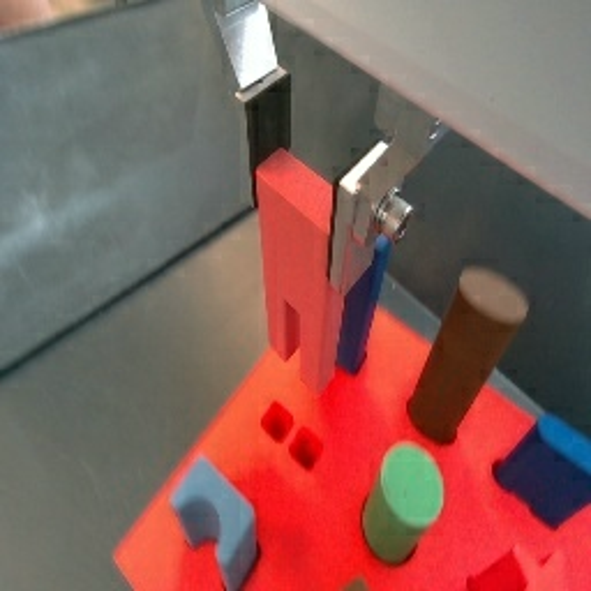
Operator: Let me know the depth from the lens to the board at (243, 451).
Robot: Approximately 9.5 in
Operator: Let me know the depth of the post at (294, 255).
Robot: Approximately 5.9 in
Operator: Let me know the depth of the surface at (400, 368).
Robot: Approximately 11.1 in
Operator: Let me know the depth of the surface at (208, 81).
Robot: Approximately 17.0 in
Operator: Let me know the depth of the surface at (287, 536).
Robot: Approximately 8.5 in
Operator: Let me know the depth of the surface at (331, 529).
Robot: Approximately 8.6 in
